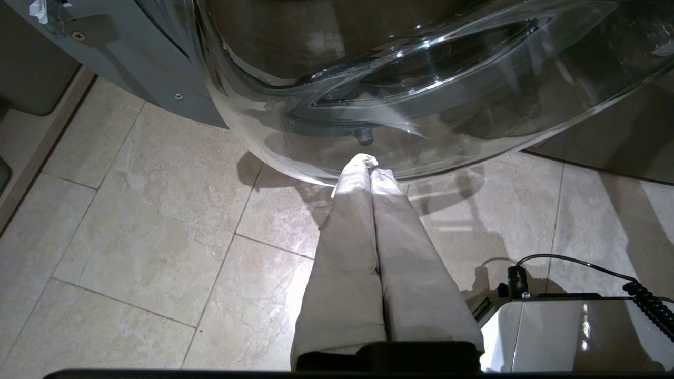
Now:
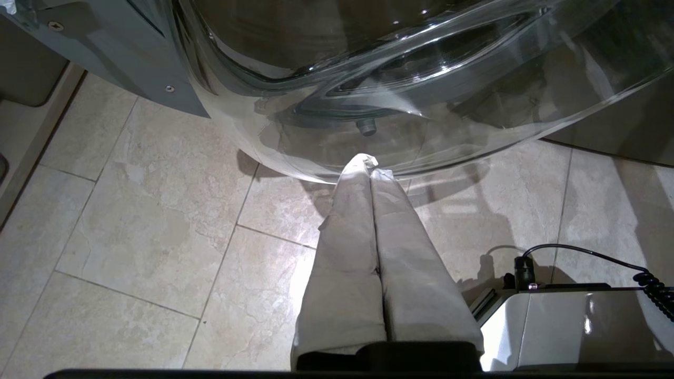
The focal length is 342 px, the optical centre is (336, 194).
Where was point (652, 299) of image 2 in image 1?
[641, 308]
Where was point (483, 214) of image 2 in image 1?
[477, 227]
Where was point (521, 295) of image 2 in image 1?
[514, 303]
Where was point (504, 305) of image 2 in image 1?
[498, 313]
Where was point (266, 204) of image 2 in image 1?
[264, 214]
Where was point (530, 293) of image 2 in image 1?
[523, 301]
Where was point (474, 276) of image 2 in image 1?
[469, 287]
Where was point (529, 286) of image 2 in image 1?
[523, 295]
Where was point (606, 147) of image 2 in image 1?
[596, 162]
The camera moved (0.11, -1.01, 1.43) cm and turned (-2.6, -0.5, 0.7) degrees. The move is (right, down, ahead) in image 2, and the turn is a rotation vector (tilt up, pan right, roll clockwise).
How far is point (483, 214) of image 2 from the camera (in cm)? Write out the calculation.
Same point in image 1: (477, 227)
Lens distortion: small
Corrected for the turn = (477, 227) rotated by (2.6, 0.5, -0.7) degrees = (480, 210)
Parallax in y = 210 − 214 = -4 px, too small to triangulate
Estimated depth ≈ 73.9 cm
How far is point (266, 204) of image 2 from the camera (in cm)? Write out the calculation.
Same point in image 1: (264, 214)
Lens distortion: small
Corrected for the turn = (264, 214) rotated by (2.6, 0.5, -0.7) degrees = (267, 199)
Parallax in y = 199 − 204 = -5 px, too small to triangulate
Estimated depth ≈ 75.1 cm
